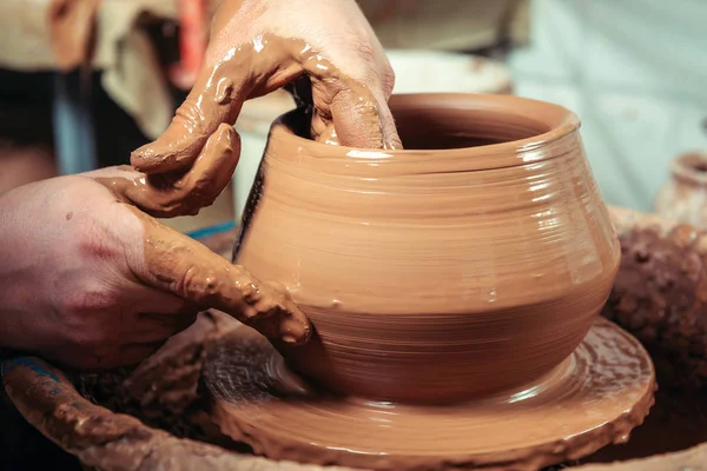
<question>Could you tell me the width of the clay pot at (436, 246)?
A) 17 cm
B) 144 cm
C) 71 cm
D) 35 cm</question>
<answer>A</answer>
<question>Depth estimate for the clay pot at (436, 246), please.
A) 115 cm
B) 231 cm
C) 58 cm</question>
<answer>C</answer>
